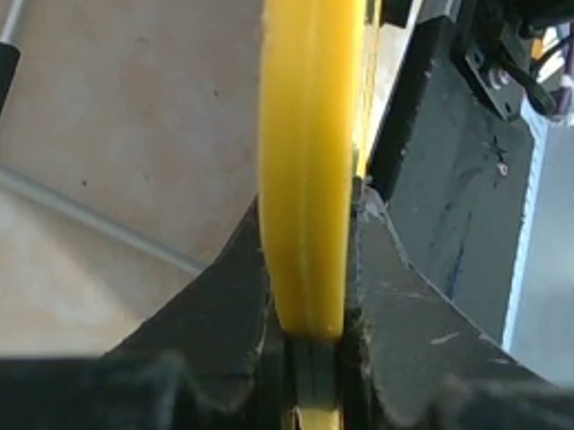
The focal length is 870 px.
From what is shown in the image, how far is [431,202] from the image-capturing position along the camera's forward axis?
42.6 centimetres

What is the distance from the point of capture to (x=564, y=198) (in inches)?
22.50

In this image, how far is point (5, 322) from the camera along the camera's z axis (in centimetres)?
23.8

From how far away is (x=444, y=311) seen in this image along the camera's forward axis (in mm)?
93

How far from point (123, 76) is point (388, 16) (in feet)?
0.50

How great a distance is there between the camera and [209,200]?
1.004 ft

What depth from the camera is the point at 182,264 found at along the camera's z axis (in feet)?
0.95

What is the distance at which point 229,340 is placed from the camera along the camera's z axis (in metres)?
0.09

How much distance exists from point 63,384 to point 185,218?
0.26 m

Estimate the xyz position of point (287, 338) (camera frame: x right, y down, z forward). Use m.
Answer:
(0.000, 0.012, 0.086)

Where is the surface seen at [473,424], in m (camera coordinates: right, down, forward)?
(0.007, 0.008, 0.034)

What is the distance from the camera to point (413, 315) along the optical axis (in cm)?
9.1

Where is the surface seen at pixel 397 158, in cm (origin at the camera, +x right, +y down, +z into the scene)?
(5.3, -2.7, 41.1)

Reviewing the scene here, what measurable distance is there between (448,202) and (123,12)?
217 millimetres

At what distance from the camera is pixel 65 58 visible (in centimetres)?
26.2

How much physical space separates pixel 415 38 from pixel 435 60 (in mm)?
17

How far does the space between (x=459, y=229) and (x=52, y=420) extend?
419 millimetres

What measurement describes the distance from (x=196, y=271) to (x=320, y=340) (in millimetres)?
211
